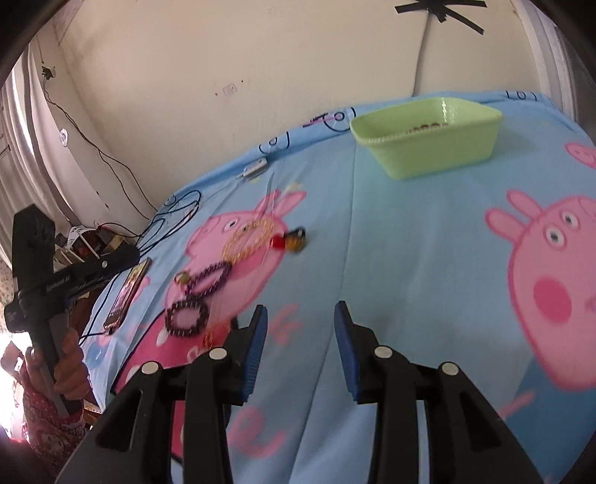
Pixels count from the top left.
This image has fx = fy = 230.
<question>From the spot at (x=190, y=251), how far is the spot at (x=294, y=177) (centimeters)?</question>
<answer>19.7</answer>
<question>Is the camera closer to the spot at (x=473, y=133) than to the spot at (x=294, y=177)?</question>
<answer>yes</answer>
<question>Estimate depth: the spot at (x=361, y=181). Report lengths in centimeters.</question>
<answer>24.5</answer>
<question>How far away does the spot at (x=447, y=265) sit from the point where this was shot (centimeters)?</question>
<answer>12.5</answer>
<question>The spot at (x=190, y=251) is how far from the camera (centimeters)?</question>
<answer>32.3</answer>
